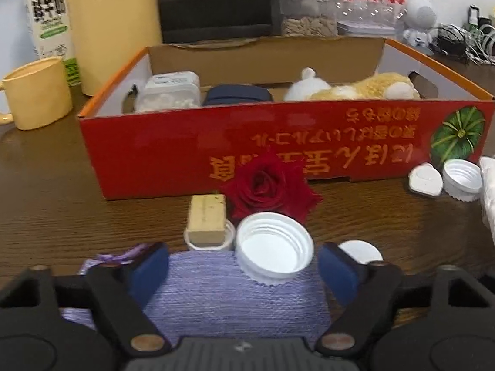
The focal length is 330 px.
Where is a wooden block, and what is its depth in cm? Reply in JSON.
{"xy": [207, 217], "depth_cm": 18.6}
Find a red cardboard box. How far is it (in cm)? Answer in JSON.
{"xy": [289, 142], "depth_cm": 21.4}
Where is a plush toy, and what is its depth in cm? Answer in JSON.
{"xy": [359, 88], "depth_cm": 23.6}
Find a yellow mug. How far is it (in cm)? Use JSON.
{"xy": [28, 99], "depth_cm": 34.7}
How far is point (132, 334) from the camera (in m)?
0.061
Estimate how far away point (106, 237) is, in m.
0.205
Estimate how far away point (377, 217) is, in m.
0.208
